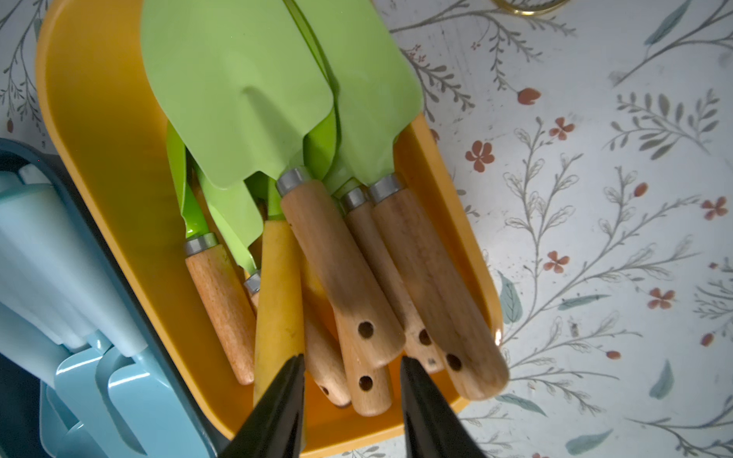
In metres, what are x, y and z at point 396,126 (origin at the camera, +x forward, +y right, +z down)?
(0.108, 0.012, -0.040)

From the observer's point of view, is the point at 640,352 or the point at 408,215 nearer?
the point at 408,215

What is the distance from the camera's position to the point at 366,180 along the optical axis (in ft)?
0.393

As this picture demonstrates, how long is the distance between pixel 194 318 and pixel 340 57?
15.2 cm

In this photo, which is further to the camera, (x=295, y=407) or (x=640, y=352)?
(x=640, y=352)

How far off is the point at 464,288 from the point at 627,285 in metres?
0.141

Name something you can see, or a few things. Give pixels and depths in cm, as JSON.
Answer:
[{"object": "yellow storage box", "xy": [107, 165], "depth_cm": 13.7}]

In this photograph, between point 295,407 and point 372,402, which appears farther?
point 372,402

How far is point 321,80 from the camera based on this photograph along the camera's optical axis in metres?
0.116

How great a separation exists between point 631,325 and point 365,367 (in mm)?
174

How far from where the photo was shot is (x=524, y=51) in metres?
0.153

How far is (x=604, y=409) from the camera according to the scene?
0.186m

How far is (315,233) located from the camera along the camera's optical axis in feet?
0.374

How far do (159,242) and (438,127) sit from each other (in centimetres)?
18.0

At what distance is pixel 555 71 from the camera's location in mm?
153

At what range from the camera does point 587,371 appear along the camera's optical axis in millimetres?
183

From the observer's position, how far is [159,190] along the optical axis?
0.520 feet

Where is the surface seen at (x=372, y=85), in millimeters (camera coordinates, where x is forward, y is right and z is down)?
(108, 2, -56)
